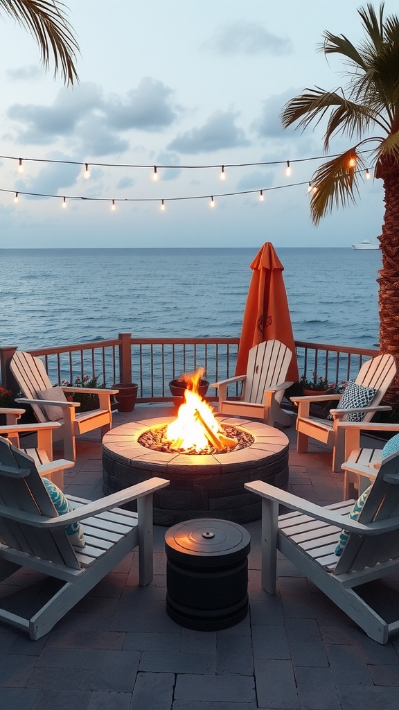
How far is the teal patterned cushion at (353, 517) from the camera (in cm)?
240.6
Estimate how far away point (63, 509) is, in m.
2.406
